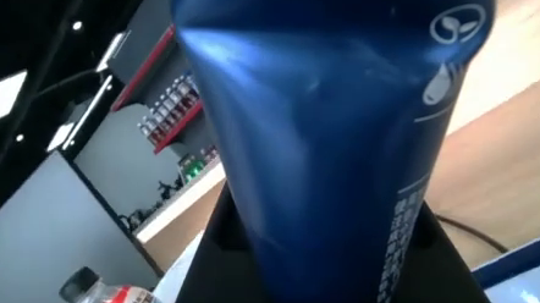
Looking at the surface at x=34, y=277 and the surface at x=511, y=75, the one further back is the surface at x=34, y=277.
Depth-wise, of the surface at x=51, y=247 and the surface at x=82, y=28, the nearer is the surface at x=51, y=247.
In camera coordinates, the surface at x=83, y=280 has a depth of 350mm.
The depth of the surface at x=121, y=301 is 345mm.
The camera's distance to the surface at x=160, y=38 comes out to 2150mm.
The distance from the surface at x=51, y=247 to the surface at x=82, y=28 is 3623mm.
The distance from the surface at x=121, y=301 to the surface at x=34, y=277 is 488mm.
